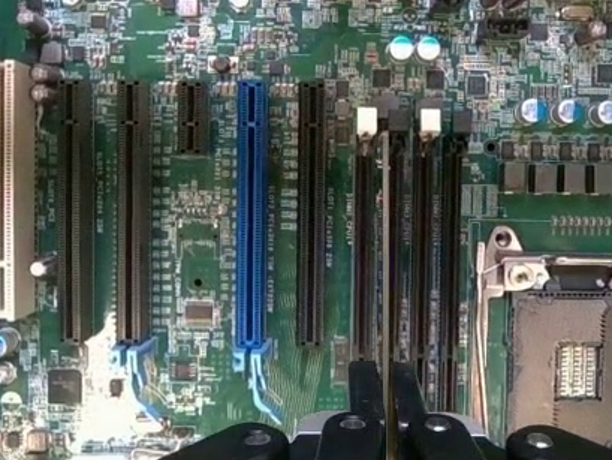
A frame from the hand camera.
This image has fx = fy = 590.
**Question:** Locate the motherboard and estimate the distance from the camera (centimeters). (Use "N/A" if it's out of view.)
**Answer:** <220, 59>, 20 centimetres

**Question:** The point at <24, 307> and the point at <201, 297>: distance? A rough figure will do. Reply in plain English.
**Answer:** Looks like 6 centimetres.

